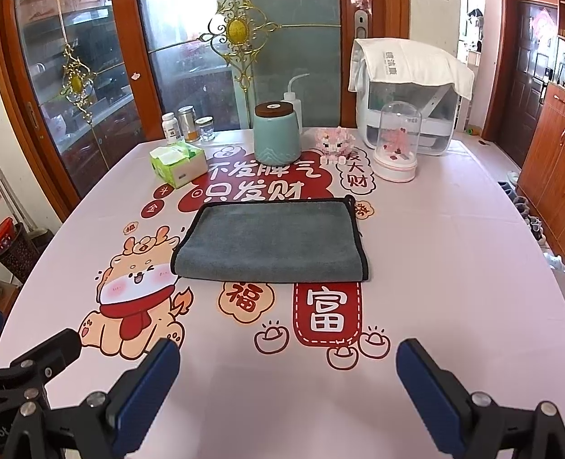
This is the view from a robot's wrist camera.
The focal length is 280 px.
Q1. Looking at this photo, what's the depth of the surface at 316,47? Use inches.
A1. 27.3 in

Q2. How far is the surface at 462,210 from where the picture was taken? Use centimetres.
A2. 49.7 cm

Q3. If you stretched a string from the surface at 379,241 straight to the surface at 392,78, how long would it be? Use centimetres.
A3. 37.8 cm

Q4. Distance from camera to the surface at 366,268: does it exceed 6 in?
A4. Yes

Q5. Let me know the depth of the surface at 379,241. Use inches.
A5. 17.7 in

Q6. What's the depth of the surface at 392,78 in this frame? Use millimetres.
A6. 523 mm

